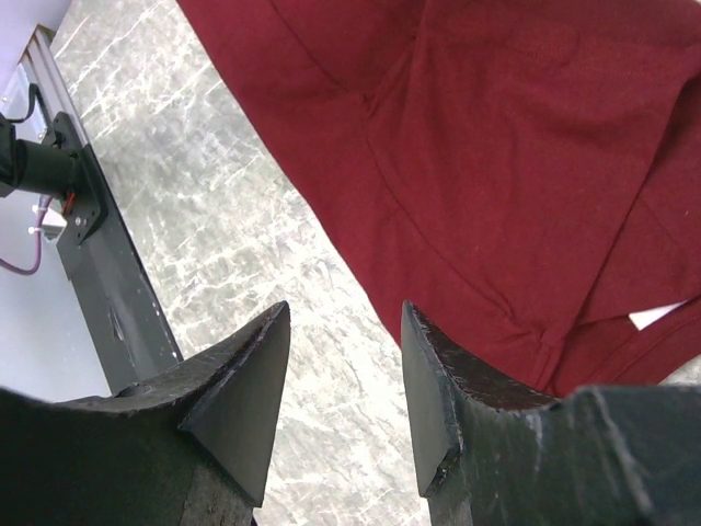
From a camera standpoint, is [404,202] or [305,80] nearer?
[404,202]

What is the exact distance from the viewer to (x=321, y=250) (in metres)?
0.351

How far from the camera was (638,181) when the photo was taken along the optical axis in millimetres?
235

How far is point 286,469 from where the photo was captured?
35.5 centimetres

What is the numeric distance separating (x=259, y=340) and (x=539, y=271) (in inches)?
7.97

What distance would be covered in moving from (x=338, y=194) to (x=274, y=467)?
0.234m

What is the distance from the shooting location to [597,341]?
0.242 meters

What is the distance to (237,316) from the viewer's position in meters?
0.397

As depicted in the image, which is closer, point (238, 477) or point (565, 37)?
point (238, 477)

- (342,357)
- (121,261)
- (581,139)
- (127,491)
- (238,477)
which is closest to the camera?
(127,491)

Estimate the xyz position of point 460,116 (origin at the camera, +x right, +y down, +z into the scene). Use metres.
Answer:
(0.069, -0.098, 0.291)

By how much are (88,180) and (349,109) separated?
38.7 centimetres

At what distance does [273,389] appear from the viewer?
0.402ft

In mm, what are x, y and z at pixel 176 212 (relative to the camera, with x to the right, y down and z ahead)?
(-193, -52, 454)

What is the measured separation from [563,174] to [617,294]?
7.5cm

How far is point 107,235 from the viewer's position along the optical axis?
1.701ft

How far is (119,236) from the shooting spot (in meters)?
0.505
